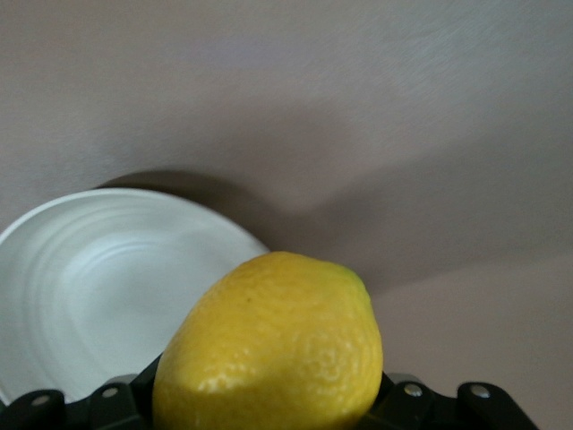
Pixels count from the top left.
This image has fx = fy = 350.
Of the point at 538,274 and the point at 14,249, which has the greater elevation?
the point at 14,249

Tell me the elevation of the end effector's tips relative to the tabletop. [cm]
4.2 centimetres

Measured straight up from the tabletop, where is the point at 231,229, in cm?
1.5 centimetres

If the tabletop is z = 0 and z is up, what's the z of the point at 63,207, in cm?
2.5 centimetres

